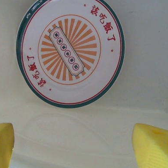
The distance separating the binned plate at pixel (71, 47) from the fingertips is 0.18 meters.
